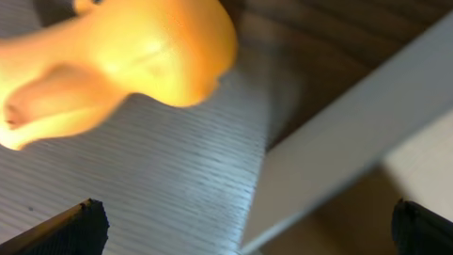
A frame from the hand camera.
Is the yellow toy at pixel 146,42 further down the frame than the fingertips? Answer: No
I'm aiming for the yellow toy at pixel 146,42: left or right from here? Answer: Left
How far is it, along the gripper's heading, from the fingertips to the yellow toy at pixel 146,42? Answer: 6.2 centimetres
